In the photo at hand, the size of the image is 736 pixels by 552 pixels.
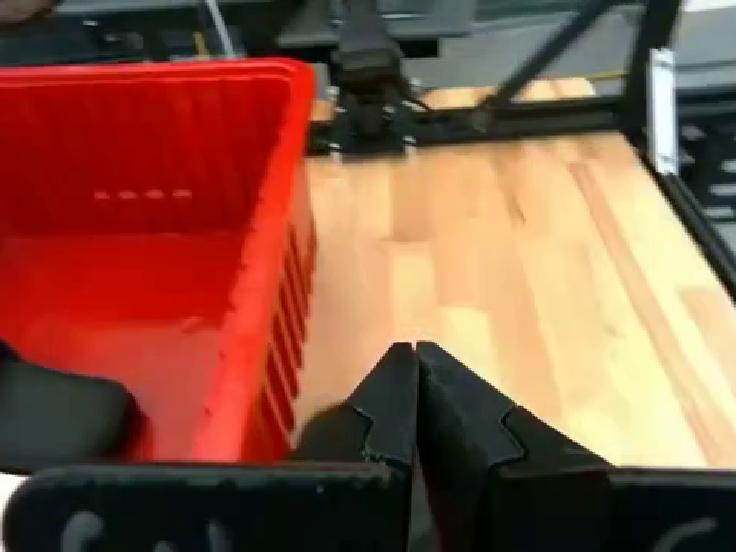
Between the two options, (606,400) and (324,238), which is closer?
(606,400)

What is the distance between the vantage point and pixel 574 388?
0.42 meters

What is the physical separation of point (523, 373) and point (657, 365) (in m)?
0.12

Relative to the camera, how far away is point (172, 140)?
527mm

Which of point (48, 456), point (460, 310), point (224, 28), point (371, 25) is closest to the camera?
point (48, 456)

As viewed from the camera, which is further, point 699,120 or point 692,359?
point 699,120

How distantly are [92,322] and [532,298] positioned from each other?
46.2 cm

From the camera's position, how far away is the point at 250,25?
0.94m

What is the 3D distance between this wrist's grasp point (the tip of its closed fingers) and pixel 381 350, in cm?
37.3

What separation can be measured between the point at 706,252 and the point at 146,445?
23.45 inches

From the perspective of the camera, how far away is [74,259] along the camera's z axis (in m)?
0.60

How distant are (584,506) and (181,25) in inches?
43.54

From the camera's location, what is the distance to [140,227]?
2.010ft

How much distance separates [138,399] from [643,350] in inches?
18.16

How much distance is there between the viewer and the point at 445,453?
7.6cm

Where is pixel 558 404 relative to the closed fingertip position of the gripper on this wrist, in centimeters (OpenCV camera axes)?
(15.1, 8.8, 30.7)

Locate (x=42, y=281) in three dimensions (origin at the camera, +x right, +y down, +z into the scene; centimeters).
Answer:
(-38.1, 0.6, 57.6)

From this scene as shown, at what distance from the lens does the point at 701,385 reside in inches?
16.26

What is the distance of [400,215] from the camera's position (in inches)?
24.49

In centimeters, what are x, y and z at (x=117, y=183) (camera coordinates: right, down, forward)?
(-28.9, -10.7, 57.0)

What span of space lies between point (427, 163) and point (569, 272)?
0.27 metres

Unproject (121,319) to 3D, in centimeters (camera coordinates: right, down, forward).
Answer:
(-26.3, 4.7, 52.6)

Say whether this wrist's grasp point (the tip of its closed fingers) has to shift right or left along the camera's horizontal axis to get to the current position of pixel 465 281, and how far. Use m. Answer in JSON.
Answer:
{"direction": "right", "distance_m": 0.093}

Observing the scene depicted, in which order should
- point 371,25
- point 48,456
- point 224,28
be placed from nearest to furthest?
1. point 48,456
2. point 371,25
3. point 224,28

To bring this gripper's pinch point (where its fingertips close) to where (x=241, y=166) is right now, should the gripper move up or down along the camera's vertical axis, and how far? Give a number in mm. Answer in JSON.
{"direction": "up", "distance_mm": 140}

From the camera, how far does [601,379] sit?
42.8cm

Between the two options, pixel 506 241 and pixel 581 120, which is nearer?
pixel 506 241
